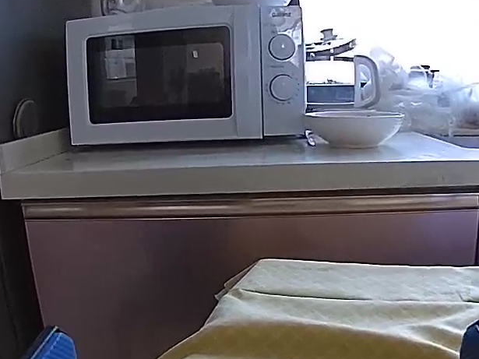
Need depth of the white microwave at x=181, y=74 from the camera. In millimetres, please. 843
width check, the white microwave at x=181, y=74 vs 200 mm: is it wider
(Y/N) Y.
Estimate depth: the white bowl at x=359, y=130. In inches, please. 32.2
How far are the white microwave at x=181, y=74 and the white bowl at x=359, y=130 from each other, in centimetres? 33.2
